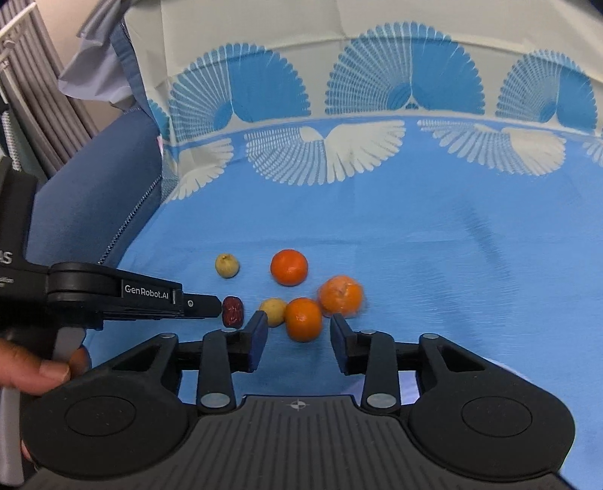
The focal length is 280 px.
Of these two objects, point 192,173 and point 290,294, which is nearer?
point 290,294

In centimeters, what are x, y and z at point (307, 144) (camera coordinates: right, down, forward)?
(1.4, -17.7, 43.7)

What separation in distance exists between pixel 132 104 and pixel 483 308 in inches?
28.85

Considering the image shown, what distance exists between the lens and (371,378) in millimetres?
69

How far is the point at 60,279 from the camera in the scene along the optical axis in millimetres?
92

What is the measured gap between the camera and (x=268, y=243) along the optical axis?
0.329 metres

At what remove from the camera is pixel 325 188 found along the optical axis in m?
0.365

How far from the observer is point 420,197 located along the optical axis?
0.309 m

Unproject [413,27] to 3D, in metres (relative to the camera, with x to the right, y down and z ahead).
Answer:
(0.178, -0.350, 0.305)

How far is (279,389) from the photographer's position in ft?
0.707

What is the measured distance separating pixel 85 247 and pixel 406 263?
0.412 metres

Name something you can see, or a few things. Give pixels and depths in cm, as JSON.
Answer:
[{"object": "dark blue cushion", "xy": [91, 196], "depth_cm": 32.9}, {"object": "yellow-green fruit", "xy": [227, 265], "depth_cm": 29.9}, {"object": "orange", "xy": [303, 319], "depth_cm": 22.8}, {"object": "yellow fruit", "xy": [274, 312], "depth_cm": 24.9}]

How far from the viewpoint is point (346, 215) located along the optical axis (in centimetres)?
32.3

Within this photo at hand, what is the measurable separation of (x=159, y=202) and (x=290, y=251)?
1.086ft

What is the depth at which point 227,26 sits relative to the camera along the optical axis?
13.68 inches

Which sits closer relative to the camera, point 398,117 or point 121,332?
point 121,332

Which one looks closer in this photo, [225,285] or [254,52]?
[225,285]

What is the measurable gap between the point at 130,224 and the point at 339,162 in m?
0.347
